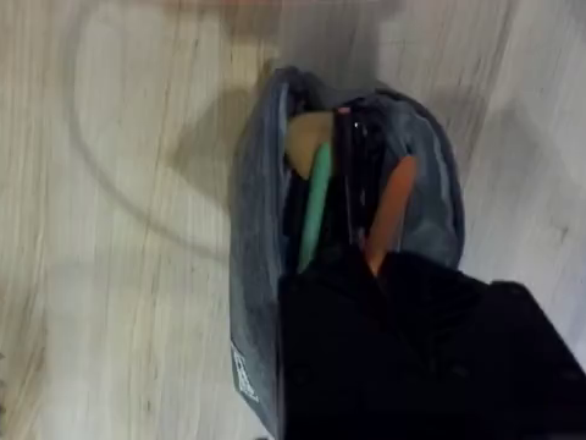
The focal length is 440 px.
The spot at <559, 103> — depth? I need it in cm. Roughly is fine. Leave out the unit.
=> 29
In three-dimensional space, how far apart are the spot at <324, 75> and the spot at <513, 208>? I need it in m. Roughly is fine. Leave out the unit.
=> 0.15
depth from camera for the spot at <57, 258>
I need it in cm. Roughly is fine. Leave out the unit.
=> 30
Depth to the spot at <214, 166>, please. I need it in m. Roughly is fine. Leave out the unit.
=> 0.29
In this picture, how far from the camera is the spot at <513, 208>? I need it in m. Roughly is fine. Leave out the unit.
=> 0.30
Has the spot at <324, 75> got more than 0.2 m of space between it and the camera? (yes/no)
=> Yes.
